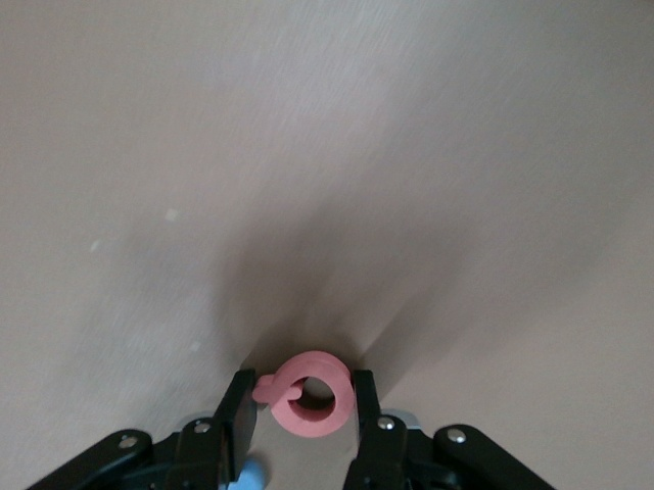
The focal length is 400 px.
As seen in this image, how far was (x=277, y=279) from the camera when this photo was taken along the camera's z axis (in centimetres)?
15.0

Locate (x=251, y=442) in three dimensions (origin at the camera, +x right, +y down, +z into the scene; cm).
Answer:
(-3.2, 8.1, 16.3)

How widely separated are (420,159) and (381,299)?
0.178 feet

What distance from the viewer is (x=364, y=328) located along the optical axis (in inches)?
6.07

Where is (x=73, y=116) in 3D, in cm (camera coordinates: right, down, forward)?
(-9.0, -4.6, 13.8)

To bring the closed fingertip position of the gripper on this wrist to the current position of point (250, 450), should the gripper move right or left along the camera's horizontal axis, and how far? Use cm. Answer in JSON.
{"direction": "left", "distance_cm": 2.2}

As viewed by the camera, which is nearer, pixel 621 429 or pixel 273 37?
pixel 273 37

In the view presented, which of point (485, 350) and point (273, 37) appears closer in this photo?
point (273, 37)

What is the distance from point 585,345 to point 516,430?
0.045 metres

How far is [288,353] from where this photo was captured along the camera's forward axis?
155 mm

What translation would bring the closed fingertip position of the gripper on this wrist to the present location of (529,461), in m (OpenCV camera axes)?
(0.096, 0.032, 0.004)

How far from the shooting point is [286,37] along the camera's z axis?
134mm

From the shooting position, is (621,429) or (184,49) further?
(621,429)

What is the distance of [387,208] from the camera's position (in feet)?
0.478

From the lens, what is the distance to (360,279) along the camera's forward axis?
0.150m

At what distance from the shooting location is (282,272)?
149 millimetres

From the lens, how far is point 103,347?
0.154 metres

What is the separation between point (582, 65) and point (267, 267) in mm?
134

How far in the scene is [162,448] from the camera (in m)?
0.113

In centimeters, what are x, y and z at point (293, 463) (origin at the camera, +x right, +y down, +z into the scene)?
(-1.5, 9.1, 16.5)

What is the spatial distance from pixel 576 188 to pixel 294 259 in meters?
0.108

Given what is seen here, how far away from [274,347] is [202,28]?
0.118 meters

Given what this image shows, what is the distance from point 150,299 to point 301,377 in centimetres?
6.5

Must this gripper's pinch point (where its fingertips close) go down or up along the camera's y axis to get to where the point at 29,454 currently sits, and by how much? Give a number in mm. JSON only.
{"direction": "down", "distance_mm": 26}

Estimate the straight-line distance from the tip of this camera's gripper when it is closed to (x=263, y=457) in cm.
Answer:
3.3
